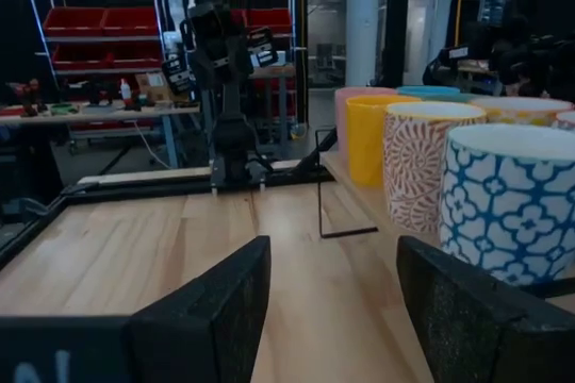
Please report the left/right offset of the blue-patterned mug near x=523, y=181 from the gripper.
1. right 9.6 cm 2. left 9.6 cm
1
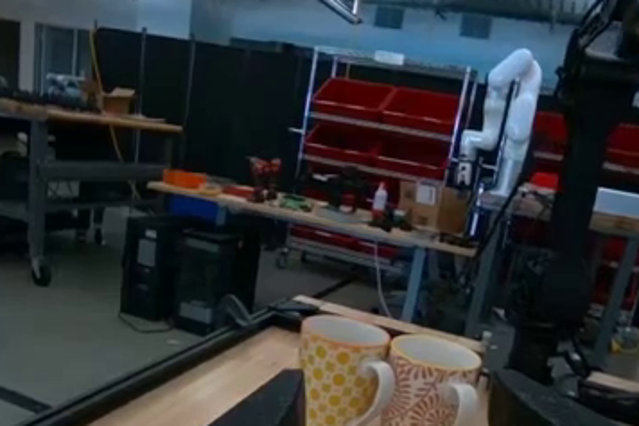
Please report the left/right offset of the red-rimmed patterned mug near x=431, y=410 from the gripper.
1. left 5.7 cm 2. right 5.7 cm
2
